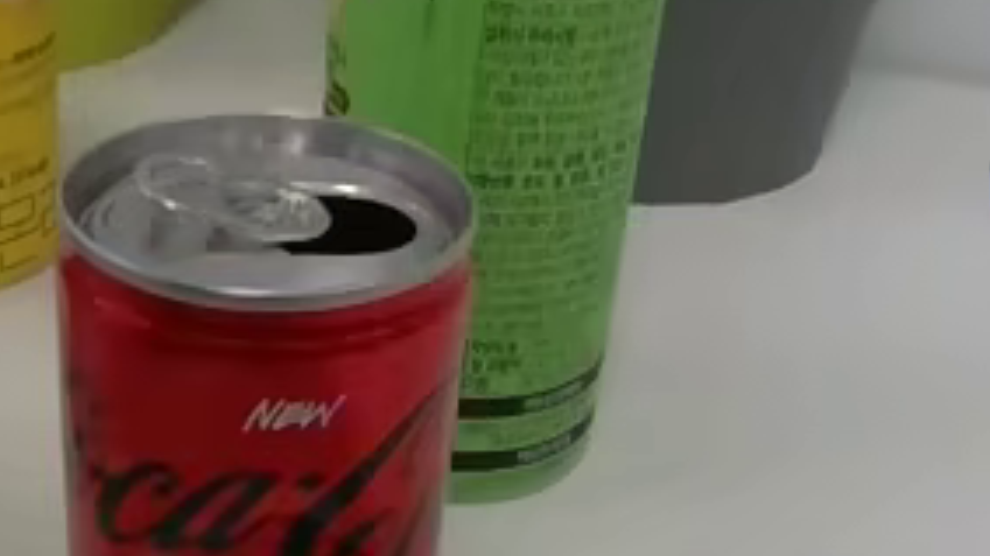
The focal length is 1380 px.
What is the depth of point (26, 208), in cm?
35.3
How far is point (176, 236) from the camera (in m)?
0.166
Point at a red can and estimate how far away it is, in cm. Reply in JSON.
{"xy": [264, 379], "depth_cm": 15.4}
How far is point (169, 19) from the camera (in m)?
0.547
